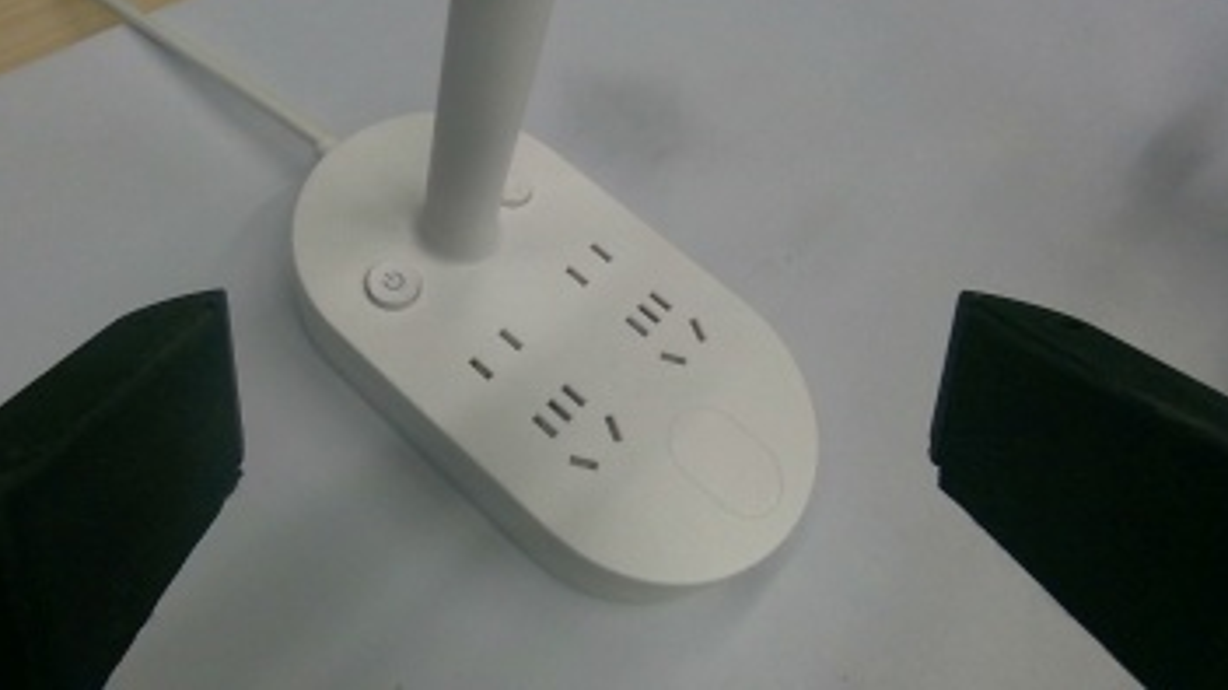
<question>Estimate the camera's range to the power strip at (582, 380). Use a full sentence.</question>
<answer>The estimated depth of the power strip at (582, 380) from the camera is 218 mm.</answer>
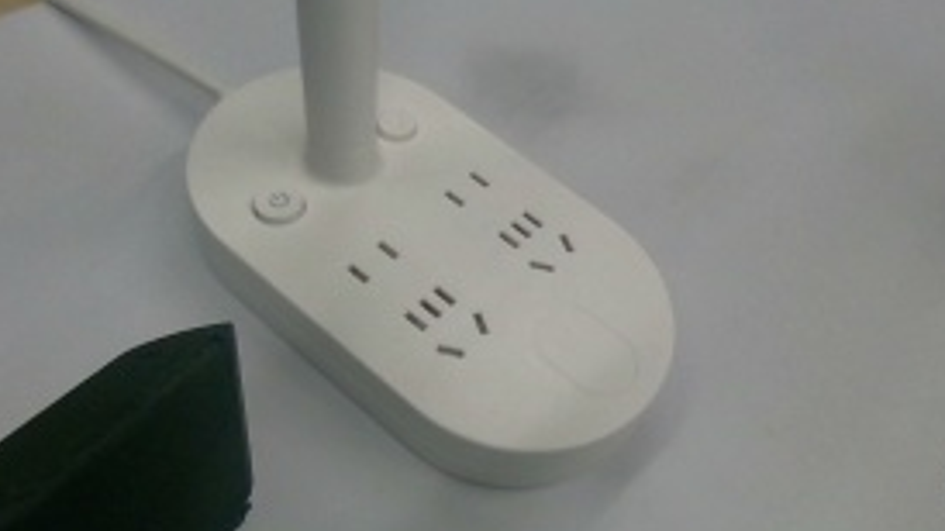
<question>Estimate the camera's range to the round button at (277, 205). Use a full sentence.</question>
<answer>The estimated depth of the round button at (277, 205) from the camera is 235 mm.</answer>
